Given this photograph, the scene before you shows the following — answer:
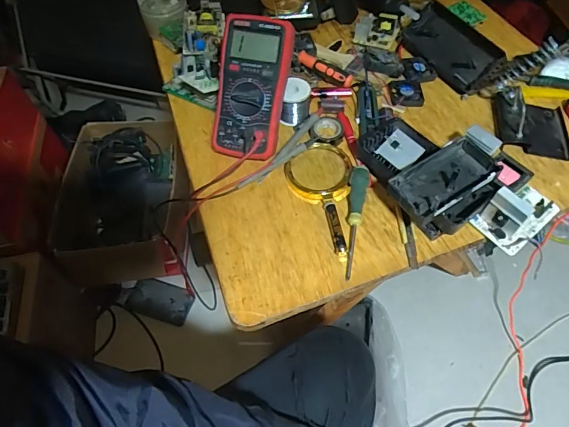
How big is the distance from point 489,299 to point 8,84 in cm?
121.4

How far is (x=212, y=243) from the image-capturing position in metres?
0.510

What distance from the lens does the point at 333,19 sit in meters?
0.738

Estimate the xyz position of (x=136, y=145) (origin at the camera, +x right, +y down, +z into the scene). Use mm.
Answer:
(-388, -182, 1092)

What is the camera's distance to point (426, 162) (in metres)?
0.494

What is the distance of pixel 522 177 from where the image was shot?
19.30 inches

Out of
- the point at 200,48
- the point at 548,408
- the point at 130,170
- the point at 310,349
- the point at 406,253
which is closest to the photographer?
the point at 406,253

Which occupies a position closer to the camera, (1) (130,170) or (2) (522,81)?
(2) (522,81)

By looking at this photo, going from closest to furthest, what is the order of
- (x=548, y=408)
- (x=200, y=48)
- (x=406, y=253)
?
(x=406, y=253) < (x=200, y=48) < (x=548, y=408)

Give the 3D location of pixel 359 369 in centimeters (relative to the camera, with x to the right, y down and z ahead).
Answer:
(9.6, 19.5, 53.4)

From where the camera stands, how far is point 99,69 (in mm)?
1125

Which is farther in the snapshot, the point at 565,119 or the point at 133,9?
the point at 133,9

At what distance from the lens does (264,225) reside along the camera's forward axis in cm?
52.0

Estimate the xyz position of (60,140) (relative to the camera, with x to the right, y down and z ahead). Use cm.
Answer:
(-55.7, -18.6, 104.3)

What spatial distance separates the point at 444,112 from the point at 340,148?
18.8cm

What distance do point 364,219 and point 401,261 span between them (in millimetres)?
69

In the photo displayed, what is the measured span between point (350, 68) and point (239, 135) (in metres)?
0.243

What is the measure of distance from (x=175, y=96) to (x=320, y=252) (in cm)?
35.1

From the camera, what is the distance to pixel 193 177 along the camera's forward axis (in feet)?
1.849

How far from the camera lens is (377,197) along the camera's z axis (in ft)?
1.783

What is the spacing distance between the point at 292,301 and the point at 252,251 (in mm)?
78

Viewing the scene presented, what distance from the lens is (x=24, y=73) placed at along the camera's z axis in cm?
115.7
